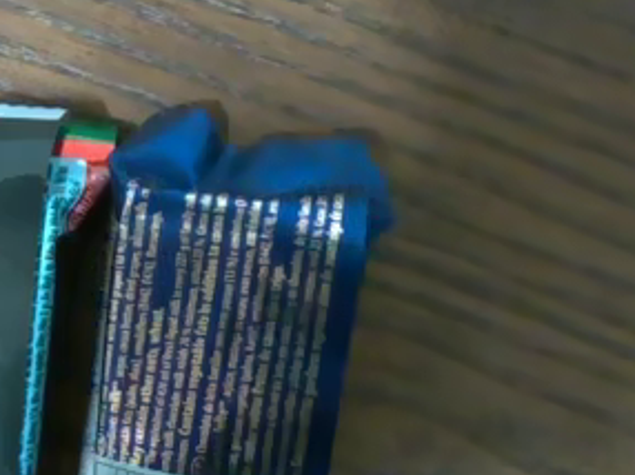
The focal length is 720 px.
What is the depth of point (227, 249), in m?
0.08
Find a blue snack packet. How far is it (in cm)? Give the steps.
Location: (223, 340)
Opposite edges: (93, 394), (335, 420)
Apparent size = √((335 − 93)² + (420 − 394)²) = 243 px
True size ≈ 3.0 cm
Depth = focal length × true size ÷ apparent size = 720 × 3.0 ÷ 243 = 8.9 cm
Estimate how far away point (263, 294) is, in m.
0.08
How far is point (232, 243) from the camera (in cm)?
8.4
